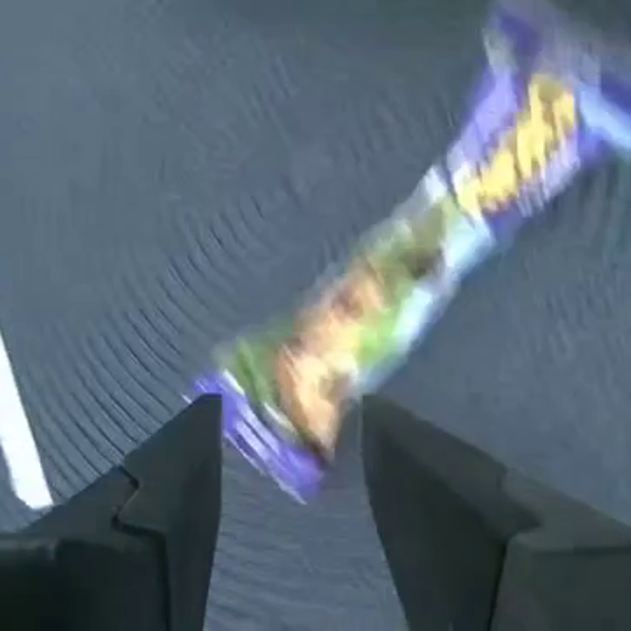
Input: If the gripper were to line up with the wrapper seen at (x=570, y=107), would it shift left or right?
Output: right
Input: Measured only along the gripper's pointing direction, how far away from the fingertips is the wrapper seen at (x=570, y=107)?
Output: 1.4 in
